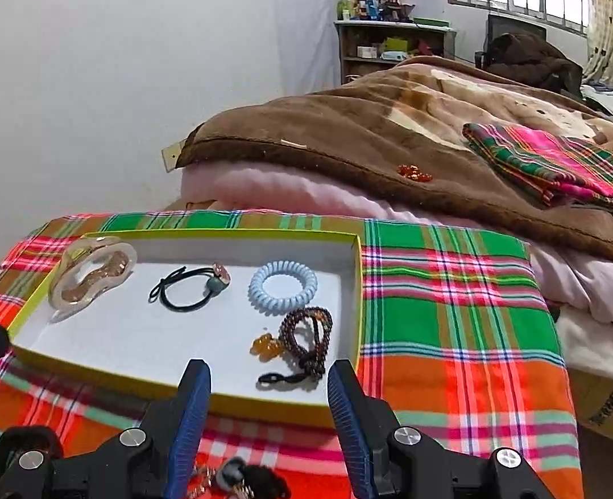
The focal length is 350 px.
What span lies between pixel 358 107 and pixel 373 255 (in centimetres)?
42.3

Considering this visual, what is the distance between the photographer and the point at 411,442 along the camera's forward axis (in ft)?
0.236

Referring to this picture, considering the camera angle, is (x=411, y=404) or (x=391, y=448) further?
(x=411, y=404)

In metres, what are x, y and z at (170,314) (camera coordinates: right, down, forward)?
(-0.108, 0.051, 0.261)

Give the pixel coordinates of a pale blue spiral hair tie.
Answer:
(284, 286)

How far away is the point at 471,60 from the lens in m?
1.973

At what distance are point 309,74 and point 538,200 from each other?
1.682 m

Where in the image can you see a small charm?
[213,286]

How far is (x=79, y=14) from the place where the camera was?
0.701 meters

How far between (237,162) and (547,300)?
484 mm

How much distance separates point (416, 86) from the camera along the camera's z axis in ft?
2.668

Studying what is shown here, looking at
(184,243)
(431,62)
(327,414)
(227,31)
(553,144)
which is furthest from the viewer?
(431,62)

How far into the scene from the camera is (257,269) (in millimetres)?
287

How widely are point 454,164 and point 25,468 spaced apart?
61.1 cm

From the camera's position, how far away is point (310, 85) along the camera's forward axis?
1880mm

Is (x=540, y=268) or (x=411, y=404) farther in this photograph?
(x=540, y=268)

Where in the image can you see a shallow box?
[136, 341]

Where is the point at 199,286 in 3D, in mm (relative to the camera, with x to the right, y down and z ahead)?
(-90, 31, 286)

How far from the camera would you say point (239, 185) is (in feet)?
1.638

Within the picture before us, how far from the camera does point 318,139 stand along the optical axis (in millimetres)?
513
